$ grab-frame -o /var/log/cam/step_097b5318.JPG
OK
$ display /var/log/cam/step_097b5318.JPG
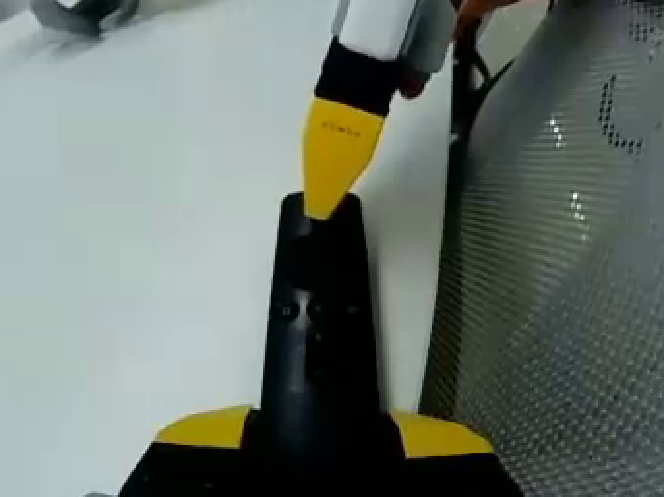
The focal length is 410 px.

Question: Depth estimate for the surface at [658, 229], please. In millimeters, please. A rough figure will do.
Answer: 96

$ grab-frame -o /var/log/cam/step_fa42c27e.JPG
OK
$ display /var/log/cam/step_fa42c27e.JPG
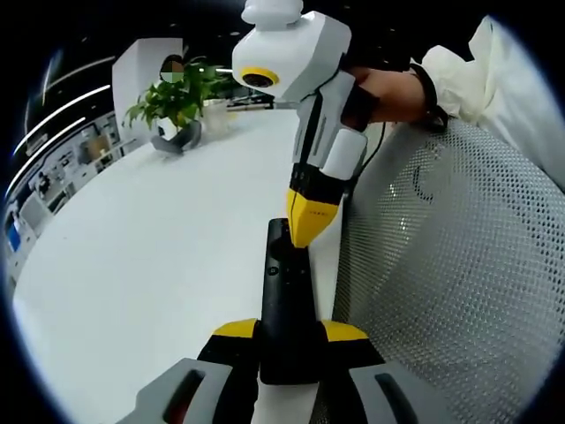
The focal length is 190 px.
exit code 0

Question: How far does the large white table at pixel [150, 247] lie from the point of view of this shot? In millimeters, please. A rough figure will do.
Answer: 178

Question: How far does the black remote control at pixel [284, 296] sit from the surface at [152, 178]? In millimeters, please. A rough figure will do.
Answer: 413

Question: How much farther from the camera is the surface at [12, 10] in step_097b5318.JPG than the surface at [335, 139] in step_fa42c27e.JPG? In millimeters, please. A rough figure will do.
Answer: 1439

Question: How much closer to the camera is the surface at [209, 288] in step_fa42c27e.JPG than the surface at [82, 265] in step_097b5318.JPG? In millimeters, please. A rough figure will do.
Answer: 27

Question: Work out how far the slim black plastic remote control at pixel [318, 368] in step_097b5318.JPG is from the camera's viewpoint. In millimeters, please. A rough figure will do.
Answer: 116

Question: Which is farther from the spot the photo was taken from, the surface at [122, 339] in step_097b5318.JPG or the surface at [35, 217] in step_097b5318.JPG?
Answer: surface at [35, 217] in step_097b5318.JPG

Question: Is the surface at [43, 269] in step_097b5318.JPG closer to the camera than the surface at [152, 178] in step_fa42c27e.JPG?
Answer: yes

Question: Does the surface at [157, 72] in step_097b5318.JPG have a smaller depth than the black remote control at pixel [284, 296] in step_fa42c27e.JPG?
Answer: no

